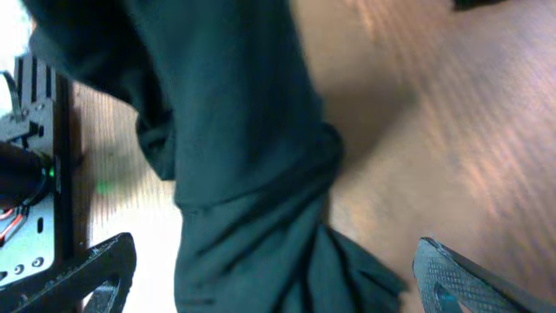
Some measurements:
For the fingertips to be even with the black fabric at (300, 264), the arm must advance 10.5 cm.
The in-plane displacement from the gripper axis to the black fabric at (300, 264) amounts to 2.0 cm right and 11.0 cm down.
